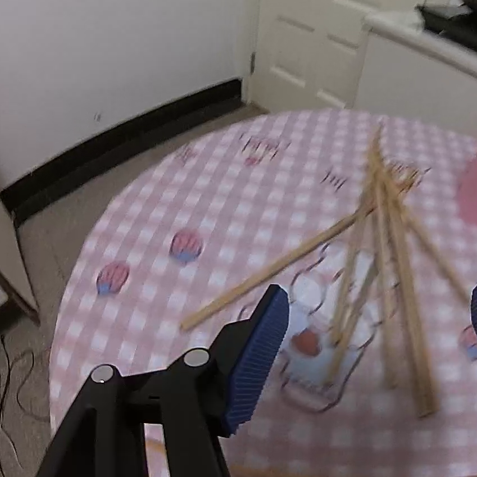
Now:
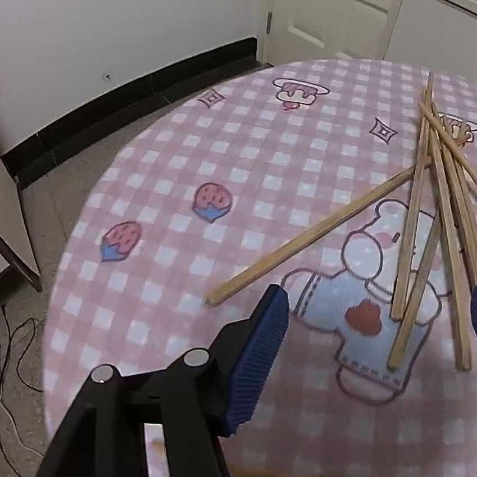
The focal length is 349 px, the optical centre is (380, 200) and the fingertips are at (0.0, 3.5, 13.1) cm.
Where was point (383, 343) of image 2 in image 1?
[322, 362]
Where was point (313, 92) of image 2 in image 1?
[274, 146]
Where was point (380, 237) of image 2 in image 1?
[323, 275]
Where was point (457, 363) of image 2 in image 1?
[386, 381]
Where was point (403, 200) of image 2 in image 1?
[346, 242]
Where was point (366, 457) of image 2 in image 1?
[305, 456]
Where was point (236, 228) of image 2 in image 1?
[205, 269]
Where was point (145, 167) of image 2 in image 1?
[131, 218]
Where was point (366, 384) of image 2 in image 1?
[306, 396]
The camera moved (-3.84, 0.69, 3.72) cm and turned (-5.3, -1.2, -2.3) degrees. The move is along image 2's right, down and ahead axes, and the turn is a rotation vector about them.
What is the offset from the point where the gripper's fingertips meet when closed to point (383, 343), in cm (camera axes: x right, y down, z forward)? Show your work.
Same point in image 1: (322, 362)
Lens distortion: too large to triangulate
Depth ≈ 17.4 cm
Right of the camera ≈ 0.2 cm
Down from the camera ≈ 7.6 cm
Offset = (right, down, depth) - fingertips = (0.2, 7.6, 17.4) - (0.0, 3.5, 13.1) = (0.2, 4.1, 4.3) cm
If I closed now, would that point be between the fingertips? no
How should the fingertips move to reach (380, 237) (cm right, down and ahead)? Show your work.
Same point in image 1: (323, 275)
Lens distortion: small
Corrected for the turn = (323, 275) rotated by (5.3, 1.2, 2.3) degrees = (329, 239)
Shift in x = 329 - 380 = -51 px
Pixels from centre = 329 - 380 = -51 px
Depth = (focal length · move right - pixels from centre · move ahead) / shift = (349 · (-3.84) - (-51) · 3.72) / (-51) = (-1340.16 - (-189.72)) / (-51) = -1150.44 / (-51) = 22.6 cm
Right of the camera = (x - centre x) · depth / focal length = (380 - 380) · 22.6 / 349 = 0.0 cm
Down from the camera = (y - centre y) · depth / focal length = (237 - 200) · 22.6 / 349 = 2.4 cm
Offset = (right, down, depth) - fingertips = (0.0, 2.4, 22.6) - (0.0, 3.5, 13.1) = (0.0, -1.1, 9.5) cm
If I closed now, would that point be between the fingertips? no
